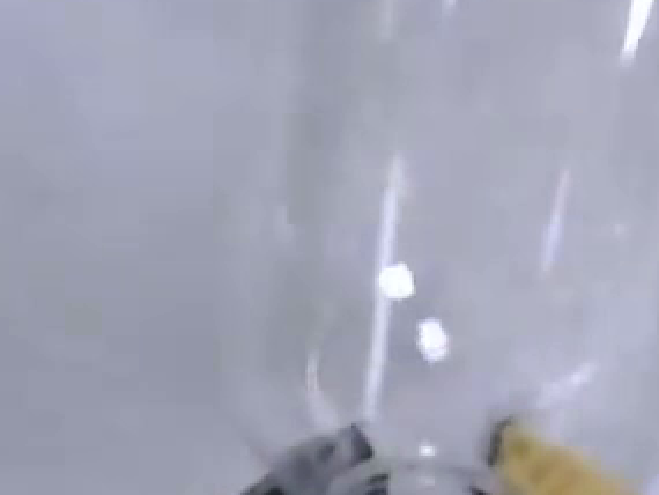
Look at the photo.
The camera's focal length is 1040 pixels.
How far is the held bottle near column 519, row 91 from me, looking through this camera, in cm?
About 14cm from the camera.

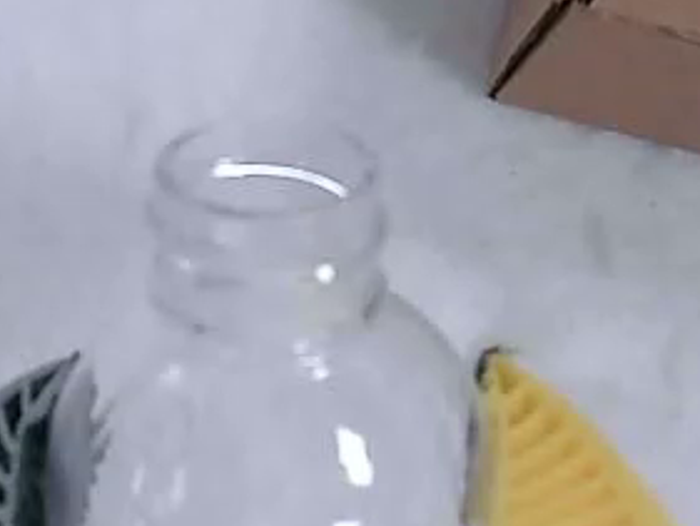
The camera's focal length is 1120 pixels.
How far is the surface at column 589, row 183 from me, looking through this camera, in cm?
About 21cm from the camera.

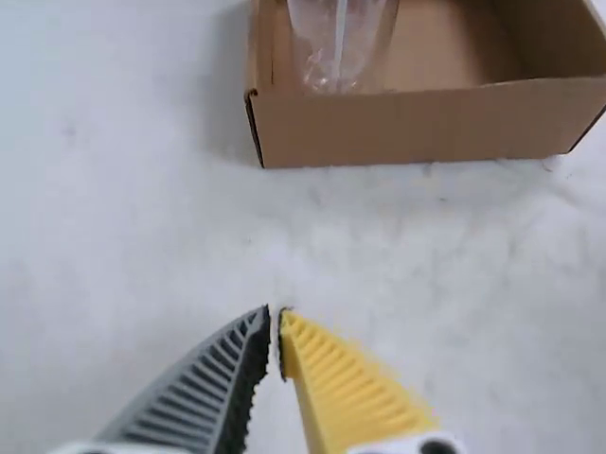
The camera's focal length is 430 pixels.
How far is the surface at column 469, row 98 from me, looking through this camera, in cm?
About 18cm from the camera.

